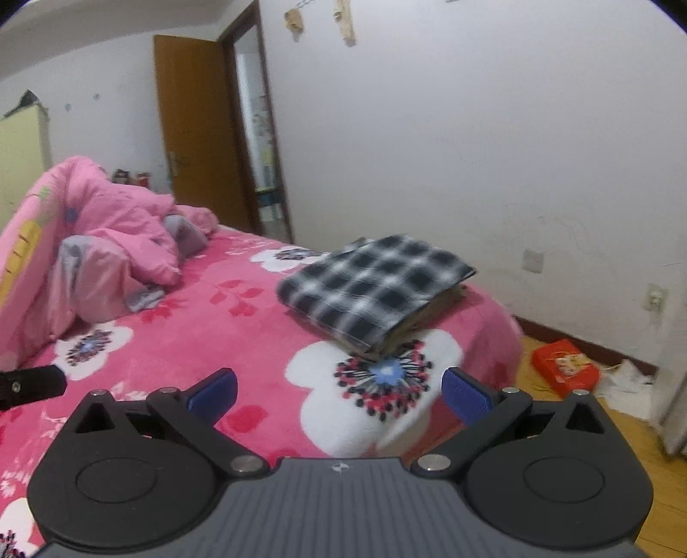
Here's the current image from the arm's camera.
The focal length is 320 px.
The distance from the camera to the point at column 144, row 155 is 2.061 m.
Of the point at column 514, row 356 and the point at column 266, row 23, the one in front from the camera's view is the point at column 514, row 356.
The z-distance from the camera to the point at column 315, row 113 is 1.617 m.
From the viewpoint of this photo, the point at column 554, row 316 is 1.043 m away.
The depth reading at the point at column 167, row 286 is 0.773 m.
